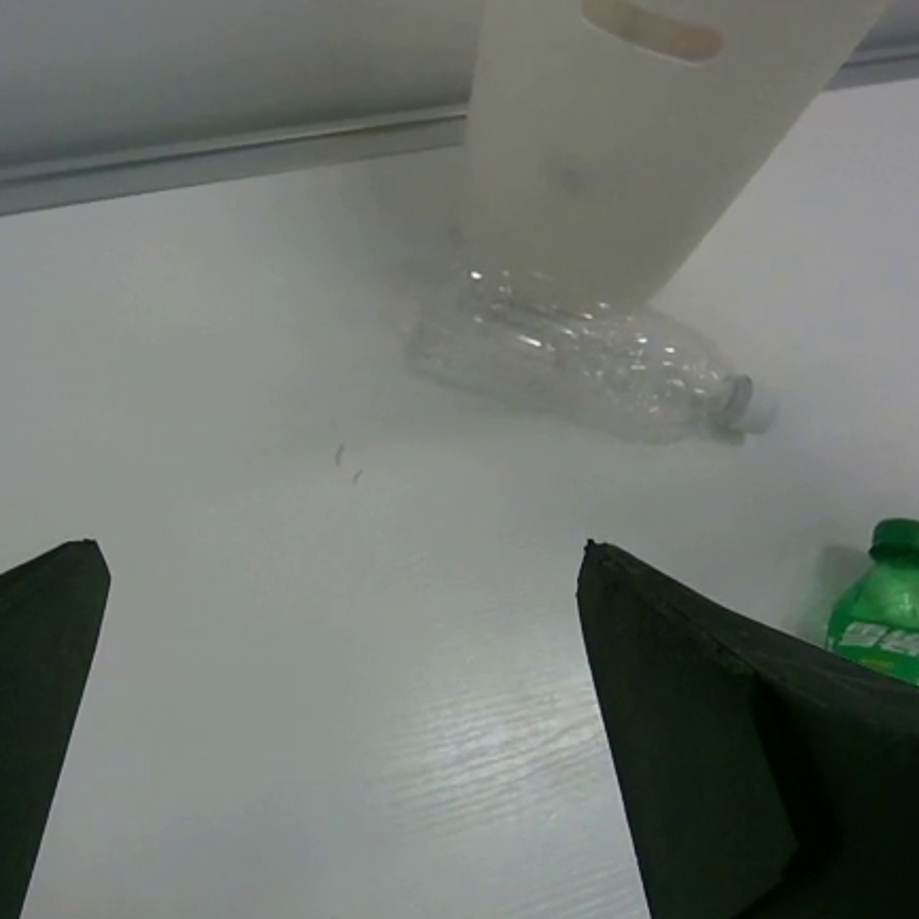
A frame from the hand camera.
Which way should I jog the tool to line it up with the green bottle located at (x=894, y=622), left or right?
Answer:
right
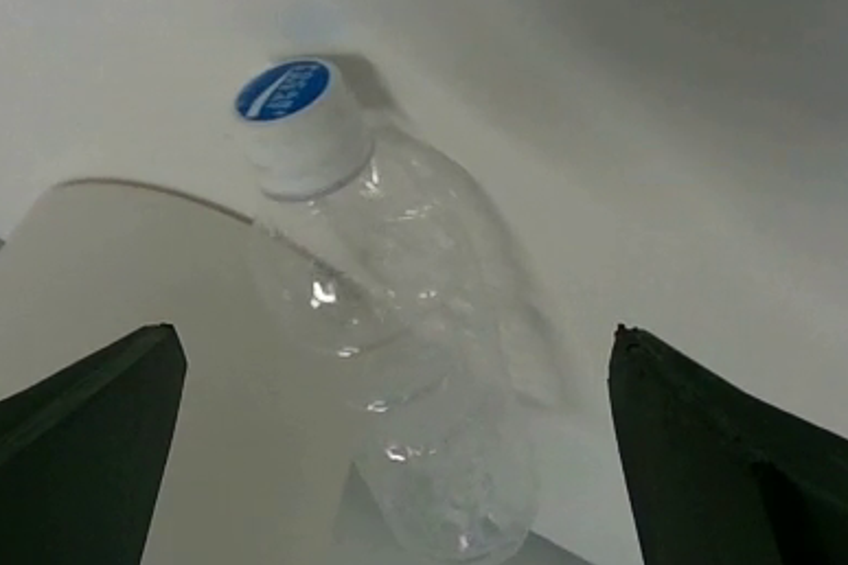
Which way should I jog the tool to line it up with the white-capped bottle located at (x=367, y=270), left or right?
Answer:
left
